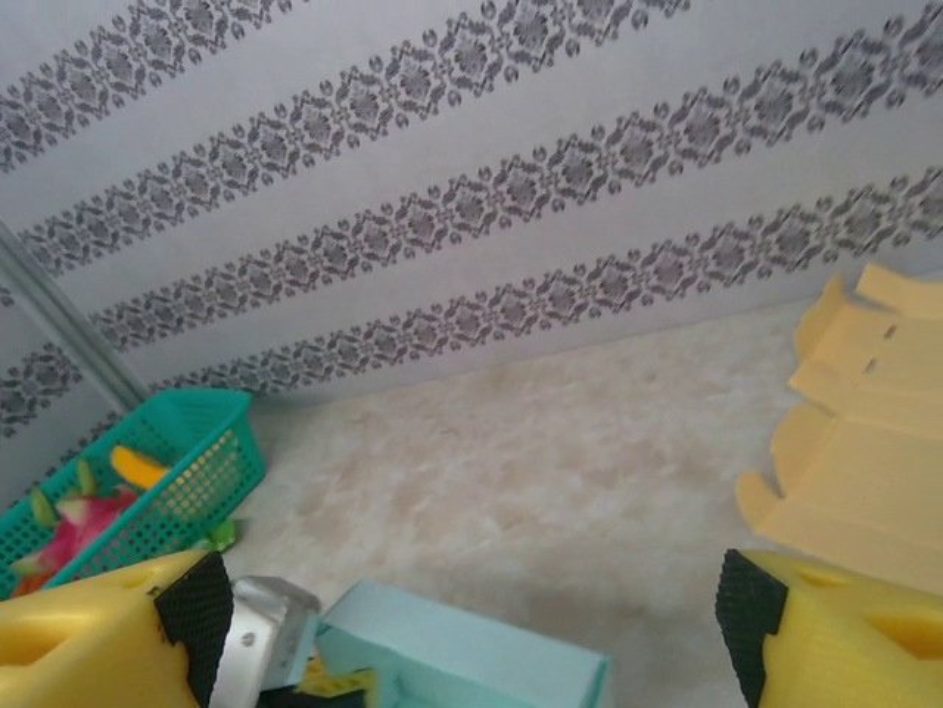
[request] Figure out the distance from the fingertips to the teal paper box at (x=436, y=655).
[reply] 21.7 cm
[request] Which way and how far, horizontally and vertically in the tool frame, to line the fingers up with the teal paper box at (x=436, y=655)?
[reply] left: 1.7 cm / down: 17.9 cm
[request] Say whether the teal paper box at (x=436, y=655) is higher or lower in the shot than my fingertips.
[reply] lower
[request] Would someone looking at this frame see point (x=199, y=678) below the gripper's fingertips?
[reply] yes
